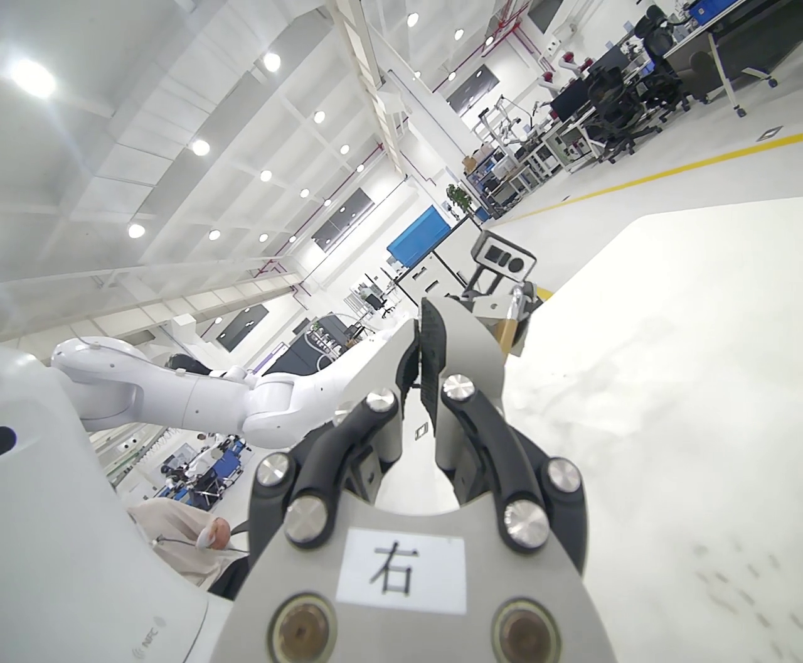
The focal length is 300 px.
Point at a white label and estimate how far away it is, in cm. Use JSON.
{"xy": [389, 569], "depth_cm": 5.1}
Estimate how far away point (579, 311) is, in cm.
49.9
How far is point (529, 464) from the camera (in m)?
0.070
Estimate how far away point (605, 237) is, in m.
2.387
